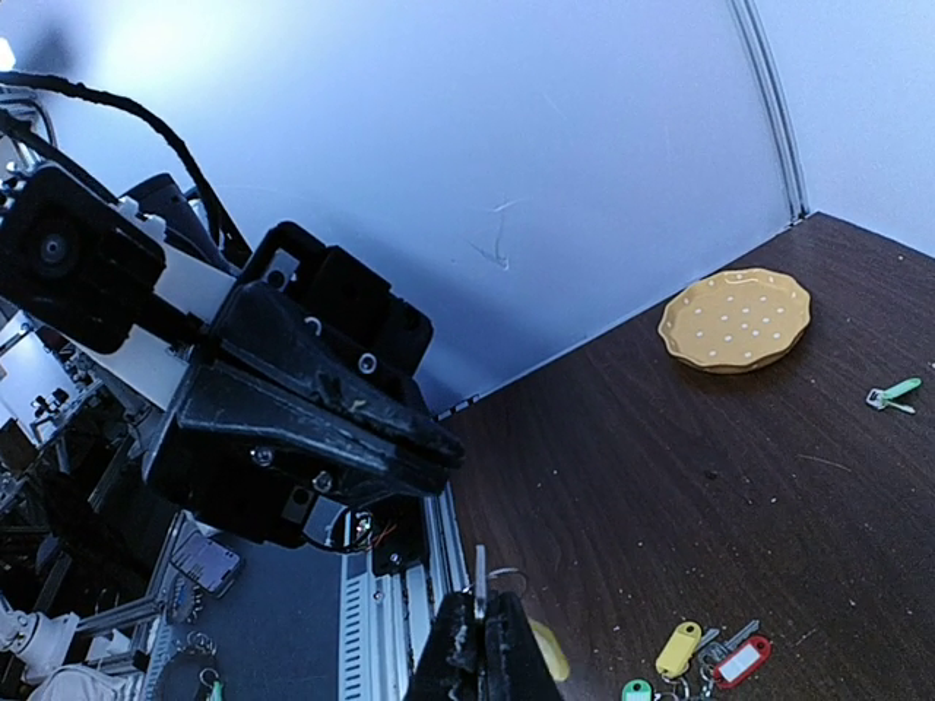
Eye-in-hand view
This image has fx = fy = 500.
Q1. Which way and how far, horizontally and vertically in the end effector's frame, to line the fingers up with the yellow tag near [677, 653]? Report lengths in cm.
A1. 15 to the right / 24 down

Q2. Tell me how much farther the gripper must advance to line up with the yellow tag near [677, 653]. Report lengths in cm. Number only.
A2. 12

